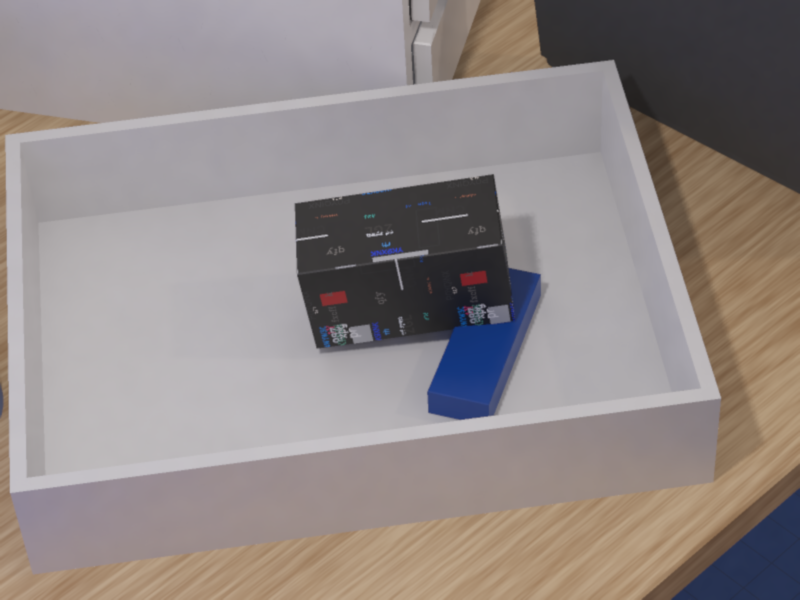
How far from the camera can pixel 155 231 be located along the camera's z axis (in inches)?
56.95

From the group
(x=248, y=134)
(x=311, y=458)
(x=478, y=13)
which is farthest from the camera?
(x=478, y=13)

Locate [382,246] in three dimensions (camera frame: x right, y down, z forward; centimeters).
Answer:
(-1.1, -3.2, 130.9)

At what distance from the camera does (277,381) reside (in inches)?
53.11

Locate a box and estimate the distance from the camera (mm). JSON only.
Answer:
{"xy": [403, 261], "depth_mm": 1301}

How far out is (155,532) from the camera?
49.05 inches

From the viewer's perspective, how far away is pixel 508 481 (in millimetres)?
1256

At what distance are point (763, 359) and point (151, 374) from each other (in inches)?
14.94

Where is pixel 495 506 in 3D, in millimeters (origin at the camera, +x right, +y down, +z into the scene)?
(56, 120, 1271)

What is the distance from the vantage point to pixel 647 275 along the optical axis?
1360 millimetres

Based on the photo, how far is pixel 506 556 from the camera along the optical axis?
125.2cm

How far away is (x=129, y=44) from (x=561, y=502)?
44.5 cm

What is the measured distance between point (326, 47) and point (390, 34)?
4.8 cm

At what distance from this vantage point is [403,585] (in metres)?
1.241

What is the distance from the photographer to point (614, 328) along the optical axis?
1367 mm

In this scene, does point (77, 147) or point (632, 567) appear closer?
point (632, 567)

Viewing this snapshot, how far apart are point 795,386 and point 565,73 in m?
0.260

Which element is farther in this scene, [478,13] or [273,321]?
[478,13]
